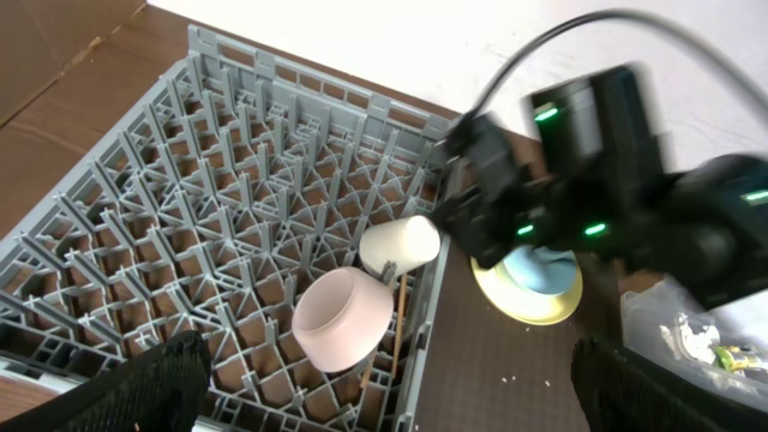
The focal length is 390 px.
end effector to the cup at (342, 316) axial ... 23.9cm.
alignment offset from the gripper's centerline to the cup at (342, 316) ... Left by 4.3cm and down by 19.2cm.
